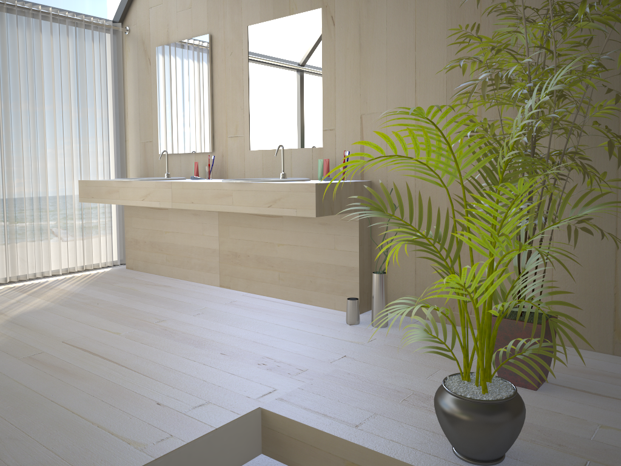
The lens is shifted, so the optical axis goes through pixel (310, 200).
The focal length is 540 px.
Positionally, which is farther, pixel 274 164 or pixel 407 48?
pixel 274 164

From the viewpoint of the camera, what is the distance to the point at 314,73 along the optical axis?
3401 mm

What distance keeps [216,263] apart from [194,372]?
1654 millimetres

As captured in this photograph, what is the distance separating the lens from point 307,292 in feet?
11.0

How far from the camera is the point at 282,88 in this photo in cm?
358

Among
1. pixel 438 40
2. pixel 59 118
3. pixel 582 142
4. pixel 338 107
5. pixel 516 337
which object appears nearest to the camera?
pixel 516 337

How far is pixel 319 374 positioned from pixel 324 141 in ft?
5.20

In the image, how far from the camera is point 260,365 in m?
2.33

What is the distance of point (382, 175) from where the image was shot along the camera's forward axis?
3.12 m

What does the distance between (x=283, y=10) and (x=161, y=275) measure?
225 centimetres

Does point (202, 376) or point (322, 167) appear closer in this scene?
point (202, 376)

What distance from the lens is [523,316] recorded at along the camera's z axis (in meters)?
2.10

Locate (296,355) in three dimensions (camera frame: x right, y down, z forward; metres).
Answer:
(-0.06, 0.71, 2.45)

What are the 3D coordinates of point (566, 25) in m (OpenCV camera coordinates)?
(1.01, -0.69, 2.13)

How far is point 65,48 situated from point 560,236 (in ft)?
12.5

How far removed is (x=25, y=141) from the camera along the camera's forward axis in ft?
13.3

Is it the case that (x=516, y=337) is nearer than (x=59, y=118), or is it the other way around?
(x=516, y=337)

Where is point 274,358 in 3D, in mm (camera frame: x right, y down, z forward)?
(-162, 710, 2410)

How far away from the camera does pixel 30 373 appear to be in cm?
227

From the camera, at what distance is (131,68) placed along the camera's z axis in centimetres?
465

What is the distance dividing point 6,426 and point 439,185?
163 cm

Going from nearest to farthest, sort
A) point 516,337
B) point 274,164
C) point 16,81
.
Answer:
point 516,337 → point 274,164 → point 16,81

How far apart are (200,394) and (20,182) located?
2769mm
